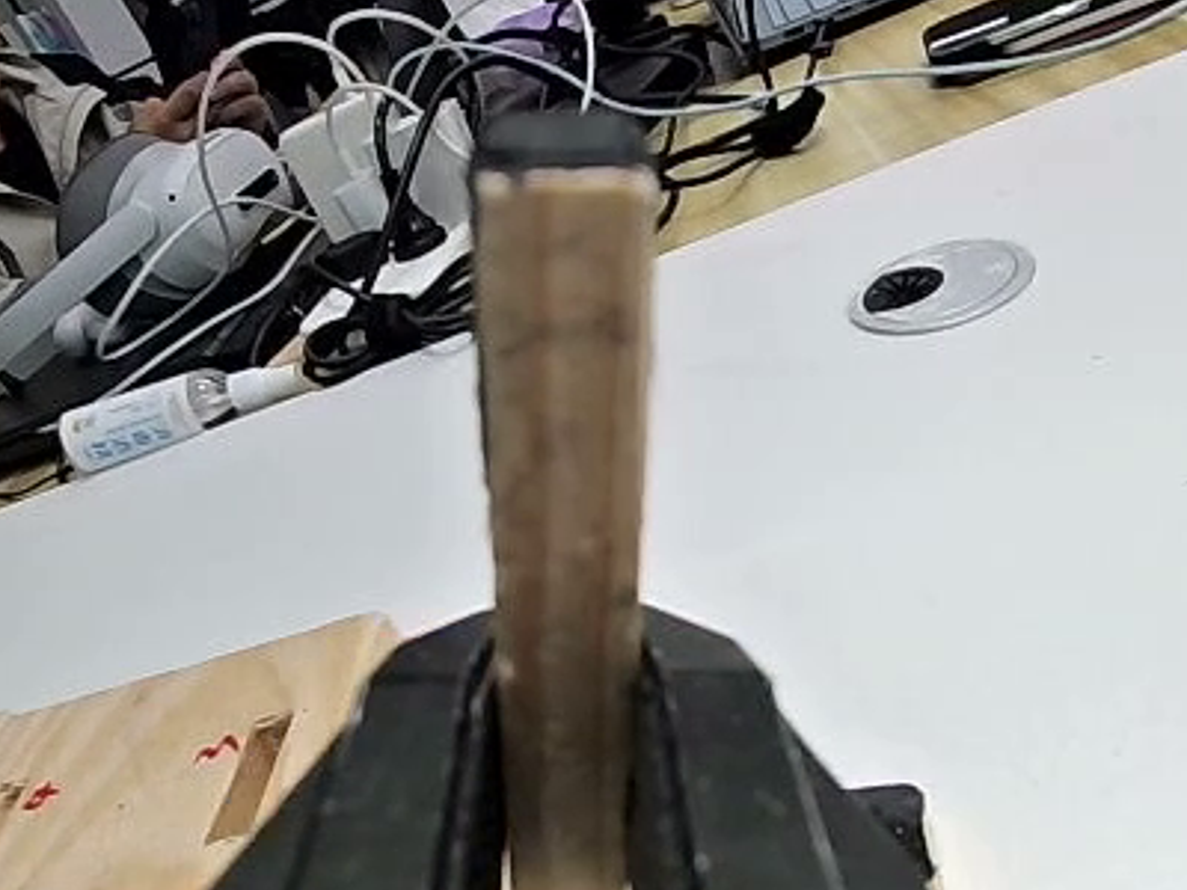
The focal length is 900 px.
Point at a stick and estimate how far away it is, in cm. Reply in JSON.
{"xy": [565, 490], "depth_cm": 7.1}
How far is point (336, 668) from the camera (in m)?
0.239
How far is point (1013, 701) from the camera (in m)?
0.180
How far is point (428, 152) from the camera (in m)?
0.519
